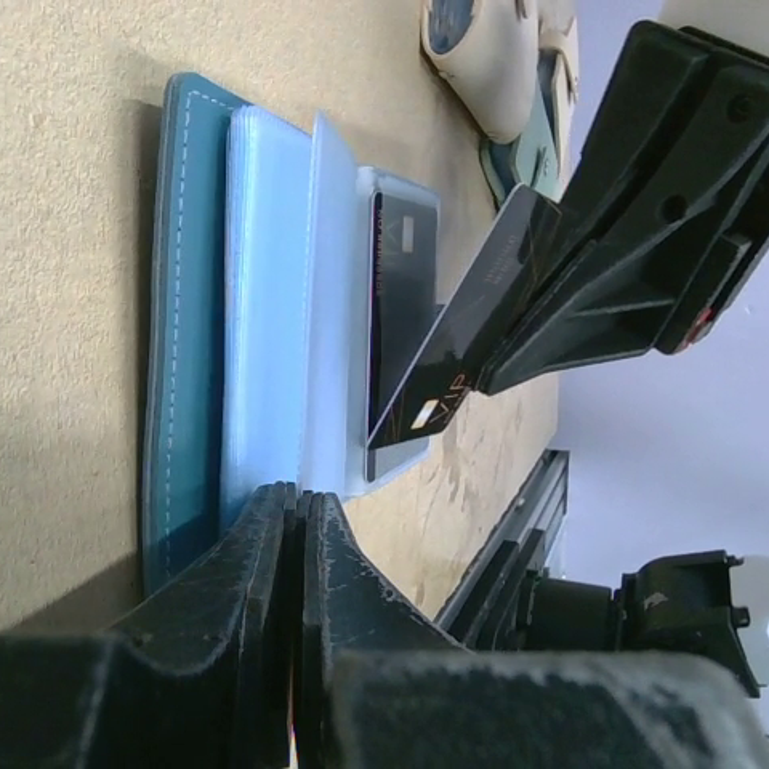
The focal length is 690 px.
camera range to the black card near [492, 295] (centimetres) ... 22.7
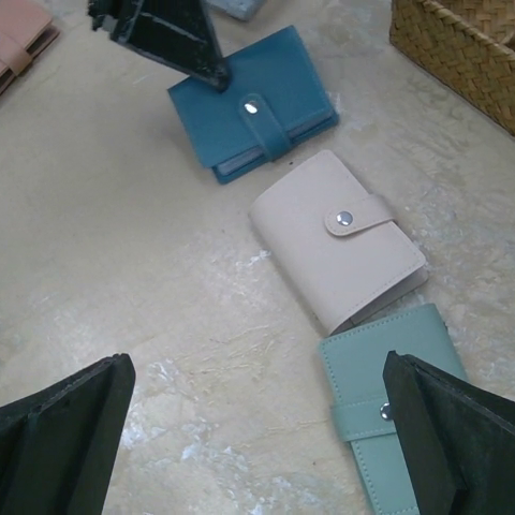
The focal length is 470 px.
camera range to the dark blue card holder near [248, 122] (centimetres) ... 33.6
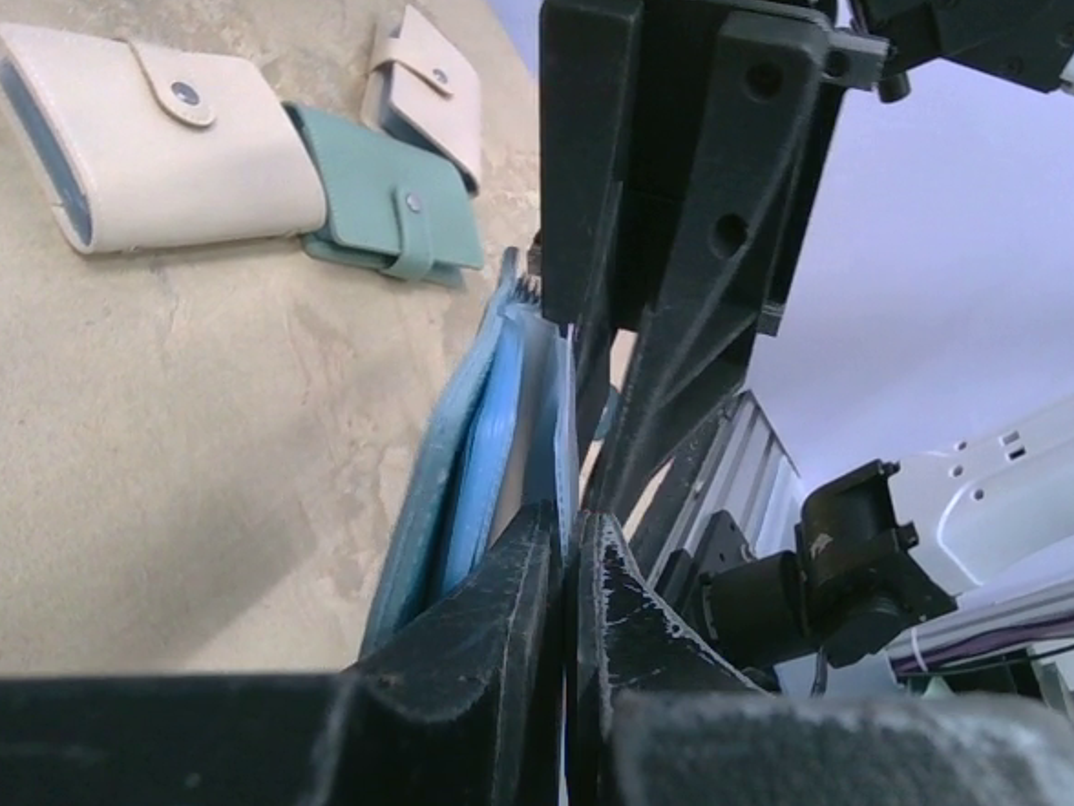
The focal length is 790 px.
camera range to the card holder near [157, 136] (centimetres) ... 27.3
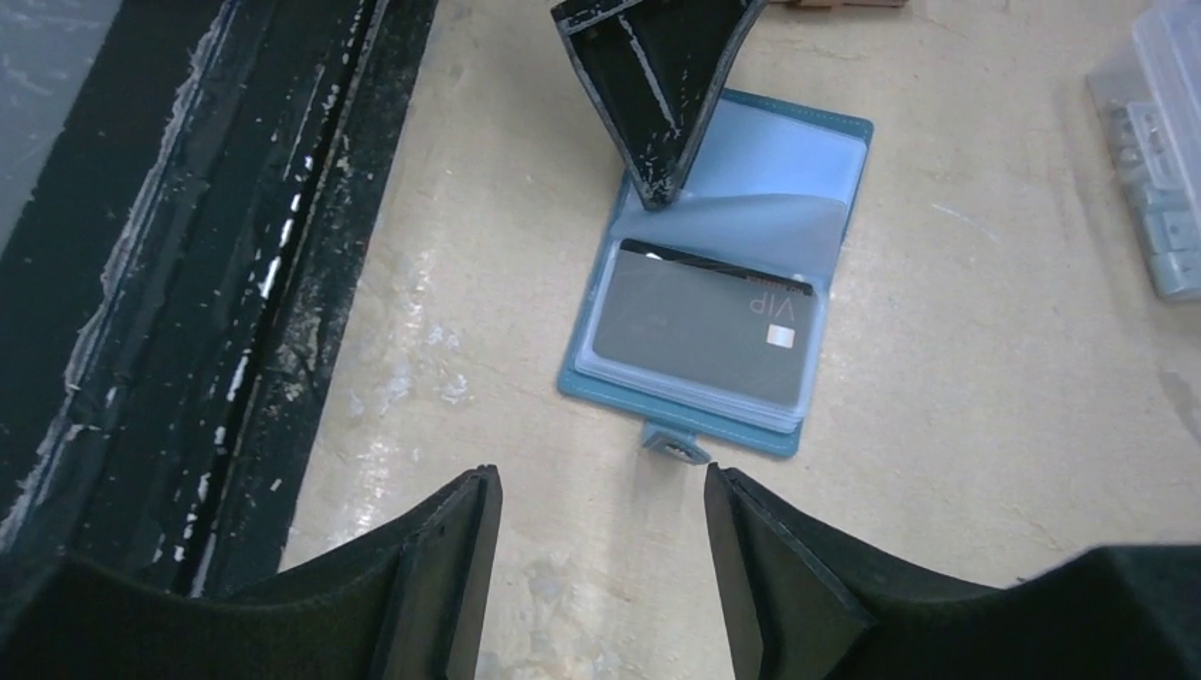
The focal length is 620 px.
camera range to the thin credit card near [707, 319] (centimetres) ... 26.1
